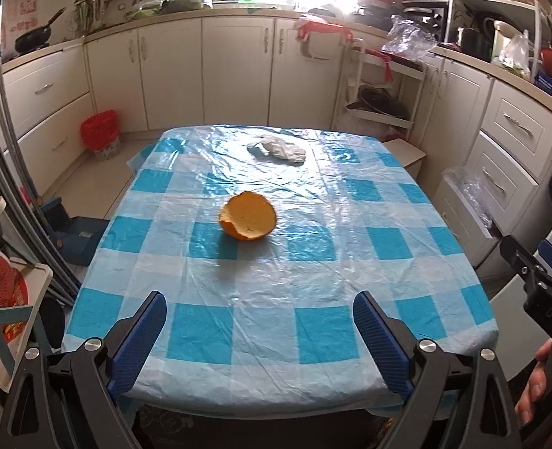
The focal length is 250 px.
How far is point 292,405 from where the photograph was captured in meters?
0.153

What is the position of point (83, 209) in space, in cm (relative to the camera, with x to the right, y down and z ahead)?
(-86.5, -7.0, 85.5)

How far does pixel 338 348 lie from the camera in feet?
0.625

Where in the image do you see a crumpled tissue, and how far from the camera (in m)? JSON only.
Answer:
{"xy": [278, 150], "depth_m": 0.413}

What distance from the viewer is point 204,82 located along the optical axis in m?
1.119

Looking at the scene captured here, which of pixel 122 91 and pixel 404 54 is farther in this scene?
pixel 122 91

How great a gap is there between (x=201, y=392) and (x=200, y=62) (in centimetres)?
135.6

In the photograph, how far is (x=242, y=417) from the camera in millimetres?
156

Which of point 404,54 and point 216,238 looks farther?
point 404,54

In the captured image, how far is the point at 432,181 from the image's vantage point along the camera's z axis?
0.942 m

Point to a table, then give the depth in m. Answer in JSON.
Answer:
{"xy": [280, 326], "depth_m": 0.204}

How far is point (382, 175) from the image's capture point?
0.412 meters

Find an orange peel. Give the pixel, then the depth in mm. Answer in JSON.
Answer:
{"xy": [248, 221], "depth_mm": 272}

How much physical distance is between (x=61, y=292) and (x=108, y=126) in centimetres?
98.1

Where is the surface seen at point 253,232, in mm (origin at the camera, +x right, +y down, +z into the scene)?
(-24, 9, 265)

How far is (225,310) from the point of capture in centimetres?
20.9

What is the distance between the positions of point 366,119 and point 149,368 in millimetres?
1243

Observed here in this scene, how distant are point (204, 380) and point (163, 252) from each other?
0.479 feet

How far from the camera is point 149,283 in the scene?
0.712 feet
